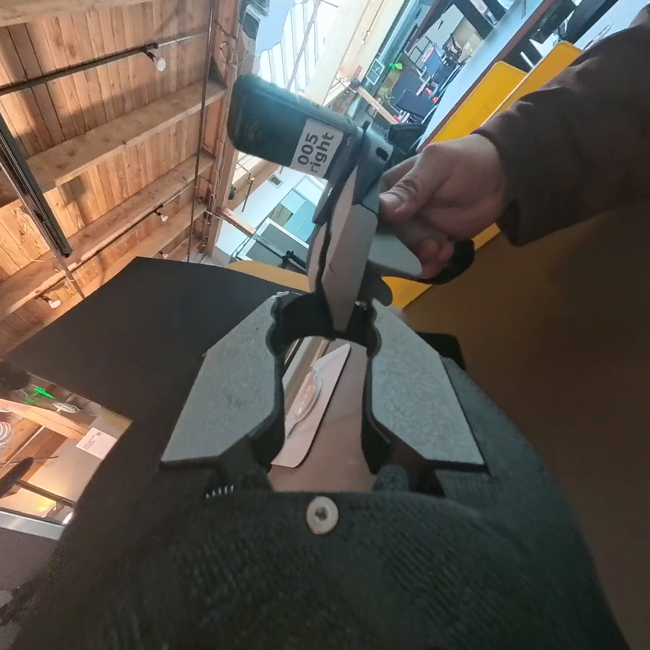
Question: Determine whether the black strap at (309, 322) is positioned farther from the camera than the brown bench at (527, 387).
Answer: no

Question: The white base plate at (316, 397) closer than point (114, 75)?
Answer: yes

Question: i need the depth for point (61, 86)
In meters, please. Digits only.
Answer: 2.435

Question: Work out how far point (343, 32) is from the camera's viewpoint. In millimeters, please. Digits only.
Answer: 4897

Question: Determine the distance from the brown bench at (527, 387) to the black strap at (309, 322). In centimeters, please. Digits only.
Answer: 15.4

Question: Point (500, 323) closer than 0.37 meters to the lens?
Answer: yes

